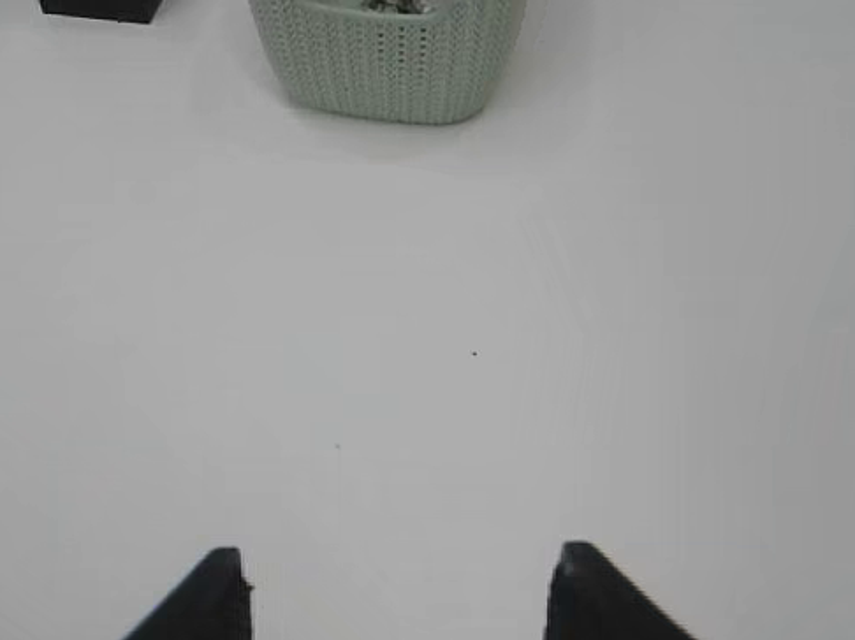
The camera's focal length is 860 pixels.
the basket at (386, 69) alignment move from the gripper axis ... right: 0.3 cm, up: 3.9 cm
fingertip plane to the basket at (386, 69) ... 37.3 cm
